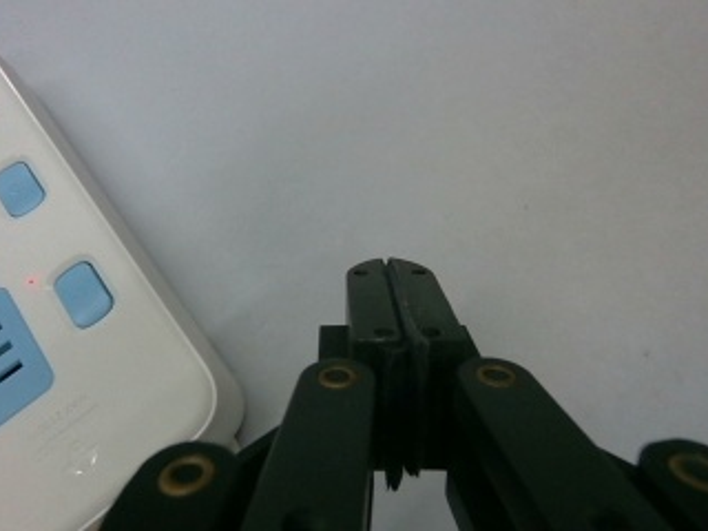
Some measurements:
Check whether the distance from the camera to the power strip at (1, 299) exceeds 53 mm. Yes or no? Yes.
Figure out the depth difference between the surface at (248, 98) and the closer surface at (598, 352)
Tell me briefly. by 38 mm
If you stretched a string from the power strip at (1, 299) straight to the surface at (248, 98), how long would it be? Tell me briefly. I'd say 107 mm.
What's the depth to the surface at (82, 206)? Tell me briefly. The camera is 136 mm from the surface at (82, 206).
